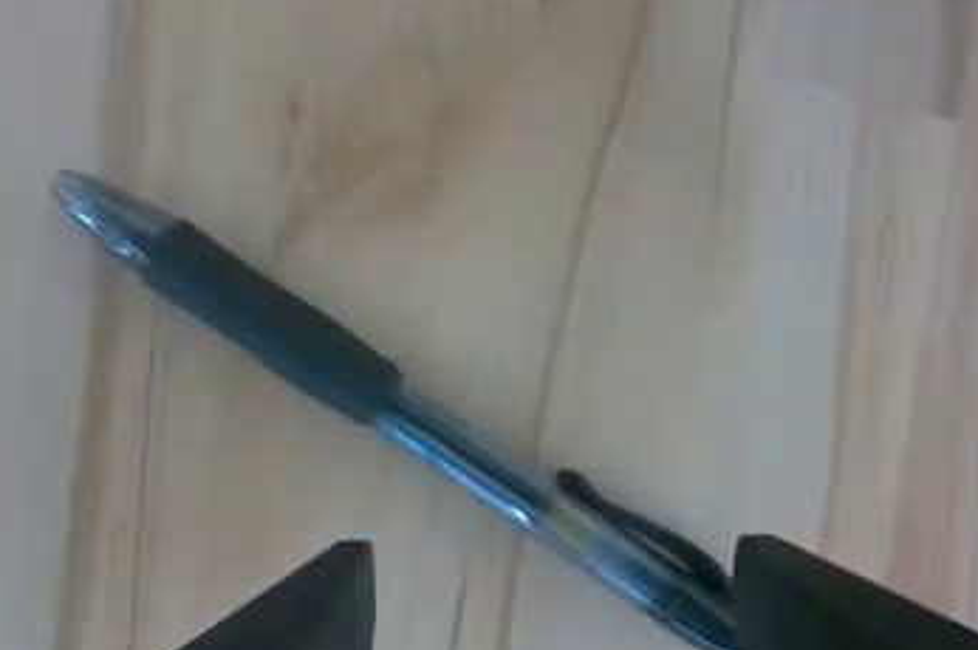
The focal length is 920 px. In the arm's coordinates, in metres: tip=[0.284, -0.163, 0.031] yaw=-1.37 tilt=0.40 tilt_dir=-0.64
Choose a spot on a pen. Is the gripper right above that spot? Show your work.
Pen: pixel (391, 411)
Spot straight below the gripper: (448, 496)
Error right in the picture ≈ -0.010 m
Error up in the picture ≈ 0.015 m
Picture right, in the arm's axes = (cos(yaw), sin(yaw)) = (cos(-1.37), sin(-1.37)) = (0.199, -0.980)
Picture up, in the arm's axes = (-sin(yaw), cos(yaw)) = (0.980, 0.199)
Move = error right × picture right + error up × picture up = -0.010 × (0.199, -0.980) + 0.015 × (0.980, 0.199) = (0.013, 0.013) m
New position = tip + move = (0.284, -0.163) + (0.013, 0.013) = (0.297, -0.150) m
Distance to move = √(0.013² + 0.013²) = 0.018 m
Lined up (within 0.02 m)? 0.018 < 0.02, so yes
